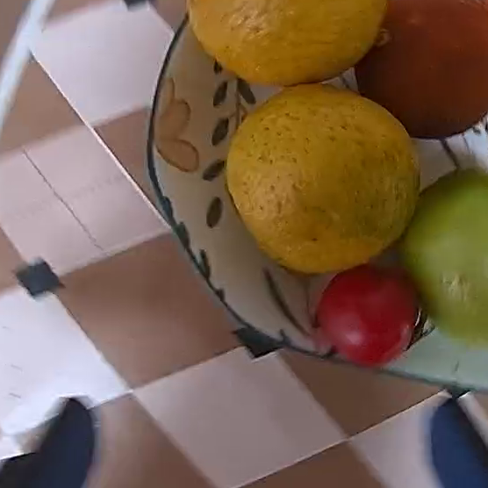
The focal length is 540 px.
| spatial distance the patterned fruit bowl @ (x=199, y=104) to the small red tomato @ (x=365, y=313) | 92 millimeters |
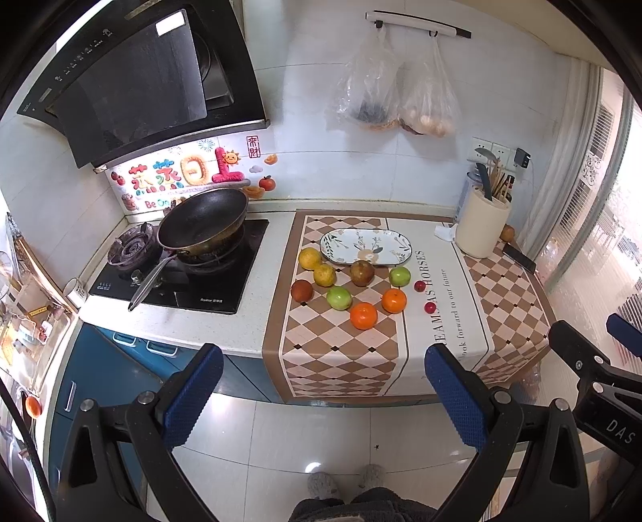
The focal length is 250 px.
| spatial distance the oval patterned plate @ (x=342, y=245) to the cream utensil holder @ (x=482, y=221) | 458 millimeters |
